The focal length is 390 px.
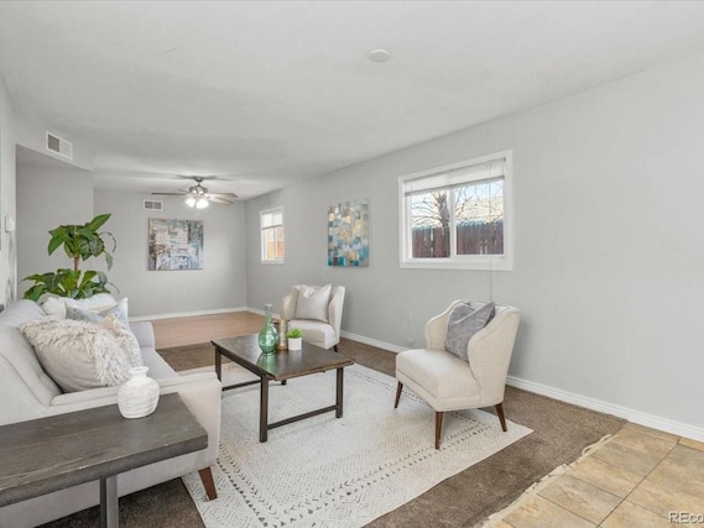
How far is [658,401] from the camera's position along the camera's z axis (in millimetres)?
2715

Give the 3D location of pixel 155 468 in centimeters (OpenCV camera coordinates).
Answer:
(-91, 95, 182)

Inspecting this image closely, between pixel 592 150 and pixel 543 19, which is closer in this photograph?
pixel 543 19

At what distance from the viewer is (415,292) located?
4.53 metres

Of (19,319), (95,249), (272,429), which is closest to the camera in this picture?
(19,319)

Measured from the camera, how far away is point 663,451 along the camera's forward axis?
240 cm

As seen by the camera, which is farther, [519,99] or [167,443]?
[519,99]

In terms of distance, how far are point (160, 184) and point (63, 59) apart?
4.24 m

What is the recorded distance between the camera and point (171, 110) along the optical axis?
3.46m

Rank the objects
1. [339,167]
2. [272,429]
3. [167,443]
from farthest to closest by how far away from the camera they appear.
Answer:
[339,167] > [272,429] > [167,443]

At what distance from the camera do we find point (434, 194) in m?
4.36

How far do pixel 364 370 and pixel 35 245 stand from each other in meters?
4.01

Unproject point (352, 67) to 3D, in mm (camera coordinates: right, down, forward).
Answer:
(0, -1351, 2691)

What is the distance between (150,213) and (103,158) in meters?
2.74

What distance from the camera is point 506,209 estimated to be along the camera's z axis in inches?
142

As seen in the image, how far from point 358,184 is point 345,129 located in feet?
4.68

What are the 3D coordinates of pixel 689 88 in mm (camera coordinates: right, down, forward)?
(2223, -1157, 2569)

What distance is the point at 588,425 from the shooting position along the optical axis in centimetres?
276

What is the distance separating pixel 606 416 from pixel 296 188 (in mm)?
5360

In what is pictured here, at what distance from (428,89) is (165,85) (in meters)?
2.01

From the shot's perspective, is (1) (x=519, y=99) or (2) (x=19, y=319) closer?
(2) (x=19, y=319)

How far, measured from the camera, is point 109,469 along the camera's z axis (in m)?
1.20

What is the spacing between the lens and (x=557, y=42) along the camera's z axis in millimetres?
2373
